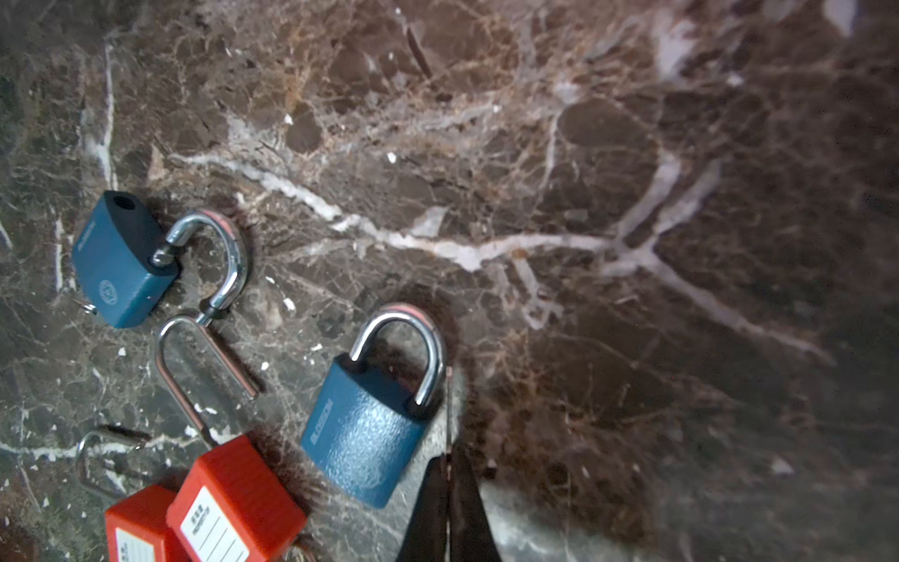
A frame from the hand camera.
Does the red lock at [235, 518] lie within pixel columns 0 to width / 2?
yes

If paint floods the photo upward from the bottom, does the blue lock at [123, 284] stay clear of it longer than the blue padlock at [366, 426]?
yes

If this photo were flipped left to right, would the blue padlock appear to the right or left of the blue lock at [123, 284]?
left

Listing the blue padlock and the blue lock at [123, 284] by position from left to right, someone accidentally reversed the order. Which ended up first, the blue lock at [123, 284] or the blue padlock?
the blue padlock

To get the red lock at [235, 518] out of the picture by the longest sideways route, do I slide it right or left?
right

